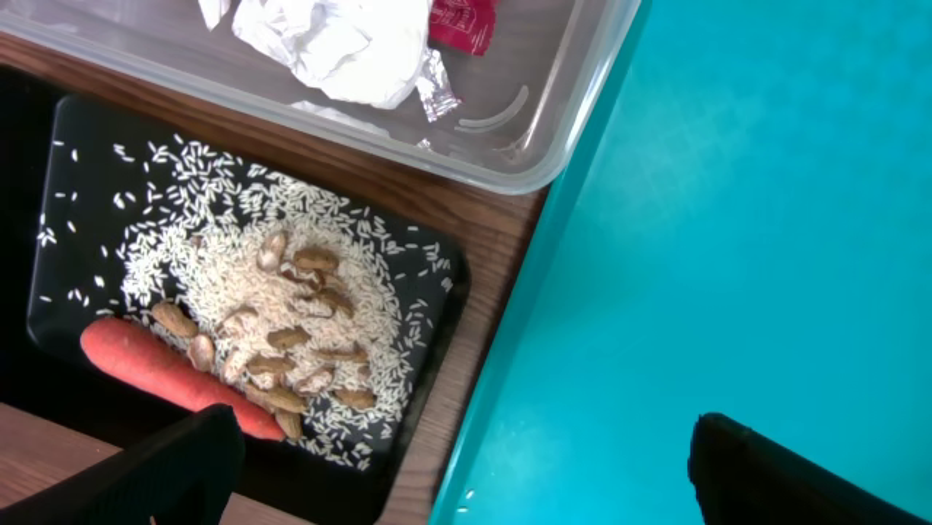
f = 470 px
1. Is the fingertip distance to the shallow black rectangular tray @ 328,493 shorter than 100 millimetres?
no
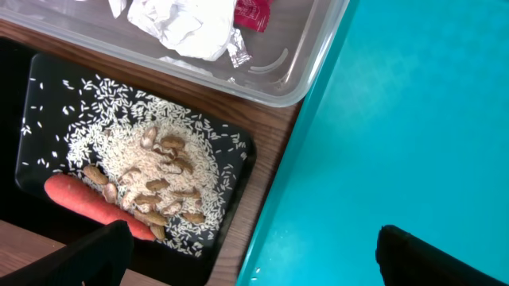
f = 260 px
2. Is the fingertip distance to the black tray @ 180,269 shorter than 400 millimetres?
yes
